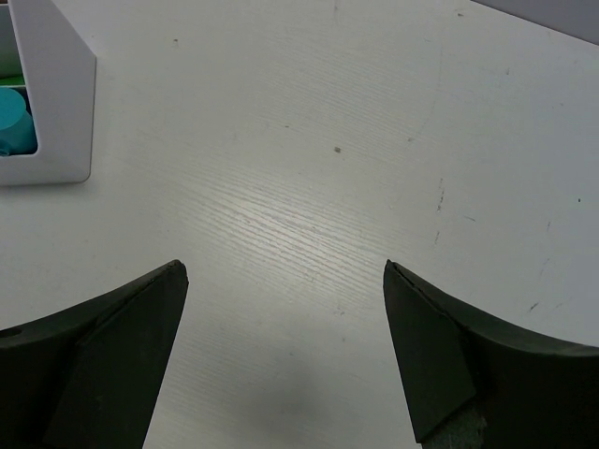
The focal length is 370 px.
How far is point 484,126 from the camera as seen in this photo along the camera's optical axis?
14.43 inches

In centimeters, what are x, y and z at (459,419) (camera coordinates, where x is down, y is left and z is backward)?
(4.2, -3.5, -8.0)

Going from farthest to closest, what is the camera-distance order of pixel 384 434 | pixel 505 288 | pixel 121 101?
pixel 121 101, pixel 505 288, pixel 384 434

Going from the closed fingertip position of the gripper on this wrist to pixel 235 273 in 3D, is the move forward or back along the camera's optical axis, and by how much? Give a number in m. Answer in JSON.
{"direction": "forward", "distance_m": 0.190}

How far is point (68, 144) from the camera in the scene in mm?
321

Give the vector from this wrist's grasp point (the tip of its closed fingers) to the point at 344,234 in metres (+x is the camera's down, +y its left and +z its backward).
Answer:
(-0.012, -0.049, -0.197)

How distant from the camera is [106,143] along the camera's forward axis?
36.3 cm

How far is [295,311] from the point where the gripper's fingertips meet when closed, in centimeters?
19.3

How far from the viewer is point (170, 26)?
38.6cm

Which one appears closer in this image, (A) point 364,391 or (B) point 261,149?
(A) point 364,391

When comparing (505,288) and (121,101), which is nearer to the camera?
(505,288)

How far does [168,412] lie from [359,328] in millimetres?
184

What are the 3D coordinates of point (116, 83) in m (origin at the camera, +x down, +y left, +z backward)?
(-0.151, 0.189, -0.374)

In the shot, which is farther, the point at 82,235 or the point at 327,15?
the point at 327,15

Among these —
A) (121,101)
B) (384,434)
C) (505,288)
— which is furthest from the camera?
(121,101)

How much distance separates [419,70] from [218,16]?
0.221 m

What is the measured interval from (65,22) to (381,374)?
42.3 cm

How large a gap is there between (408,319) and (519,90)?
36.5 cm

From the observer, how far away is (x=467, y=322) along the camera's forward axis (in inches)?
3.41

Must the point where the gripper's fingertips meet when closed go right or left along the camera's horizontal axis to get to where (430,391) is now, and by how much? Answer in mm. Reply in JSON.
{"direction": "right", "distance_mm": 41}

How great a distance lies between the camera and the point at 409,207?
13.84 inches

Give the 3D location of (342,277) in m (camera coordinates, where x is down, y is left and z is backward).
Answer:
(0.044, -0.039, -0.339)

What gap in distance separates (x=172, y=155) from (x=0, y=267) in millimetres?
191

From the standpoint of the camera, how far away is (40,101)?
0.286 metres

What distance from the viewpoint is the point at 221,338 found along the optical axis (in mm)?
329

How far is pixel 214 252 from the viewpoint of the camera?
343 mm

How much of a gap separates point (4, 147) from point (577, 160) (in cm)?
50.9
